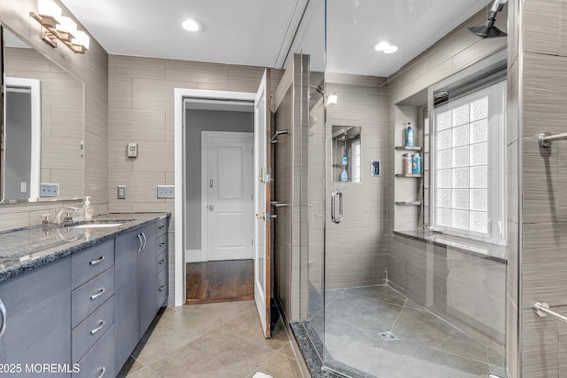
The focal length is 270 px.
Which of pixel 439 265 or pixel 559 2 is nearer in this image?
pixel 559 2

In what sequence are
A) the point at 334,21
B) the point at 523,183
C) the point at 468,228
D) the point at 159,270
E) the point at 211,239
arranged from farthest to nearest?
the point at 211,239, the point at 159,270, the point at 334,21, the point at 468,228, the point at 523,183

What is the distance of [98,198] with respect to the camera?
8.01ft

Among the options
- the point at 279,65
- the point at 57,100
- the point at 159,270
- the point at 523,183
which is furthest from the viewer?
the point at 279,65

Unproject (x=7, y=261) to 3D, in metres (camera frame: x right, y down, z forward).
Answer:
(-0.89, 0.24, 0.88)

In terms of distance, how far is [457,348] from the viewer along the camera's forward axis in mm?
1383

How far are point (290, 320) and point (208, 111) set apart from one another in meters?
3.35

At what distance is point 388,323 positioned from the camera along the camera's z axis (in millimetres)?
1627

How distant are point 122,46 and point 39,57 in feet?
2.86

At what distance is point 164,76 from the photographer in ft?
8.88

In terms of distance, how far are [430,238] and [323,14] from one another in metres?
1.53

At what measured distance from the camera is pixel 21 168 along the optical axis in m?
1.62

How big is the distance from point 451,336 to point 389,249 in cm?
52

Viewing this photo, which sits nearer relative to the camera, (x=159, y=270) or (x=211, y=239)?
(x=159, y=270)

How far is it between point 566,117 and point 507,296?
0.73 metres

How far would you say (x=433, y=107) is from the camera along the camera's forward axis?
4.81ft

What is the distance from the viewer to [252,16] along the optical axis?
2.11 m

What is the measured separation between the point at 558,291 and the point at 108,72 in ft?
11.5

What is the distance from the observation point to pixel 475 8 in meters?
1.19

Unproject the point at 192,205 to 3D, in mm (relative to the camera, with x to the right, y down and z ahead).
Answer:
(-1417, 265, 4243)

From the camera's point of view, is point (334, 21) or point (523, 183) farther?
point (334, 21)

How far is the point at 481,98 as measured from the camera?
127 centimetres

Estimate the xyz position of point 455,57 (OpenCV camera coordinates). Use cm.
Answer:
(83, -63, 133)
